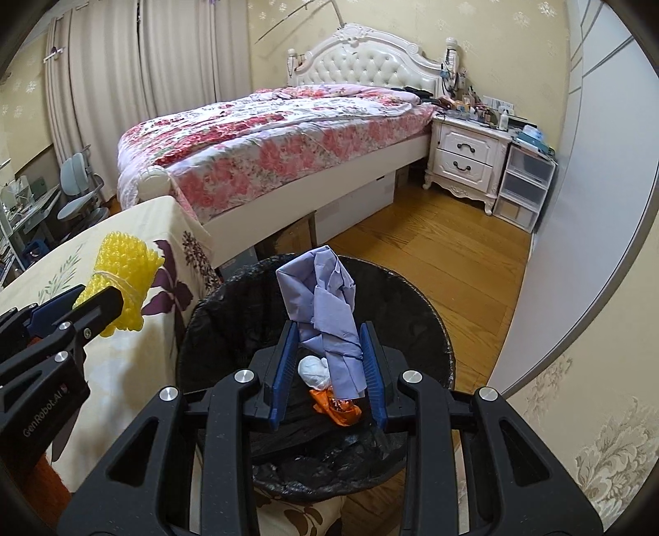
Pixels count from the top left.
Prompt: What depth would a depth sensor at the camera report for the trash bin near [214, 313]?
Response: About 0.274 metres from the camera.

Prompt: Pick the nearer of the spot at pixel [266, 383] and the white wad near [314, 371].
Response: The closer one is the spot at pixel [266, 383].

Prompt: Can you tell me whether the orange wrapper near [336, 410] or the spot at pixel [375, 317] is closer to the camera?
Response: That would be the orange wrapper near [336, 410].

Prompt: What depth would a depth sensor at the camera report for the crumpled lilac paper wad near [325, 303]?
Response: Maybe 0.116 metres.

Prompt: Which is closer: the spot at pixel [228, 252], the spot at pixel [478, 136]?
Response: The spot at pixel [228, 252] is in front.

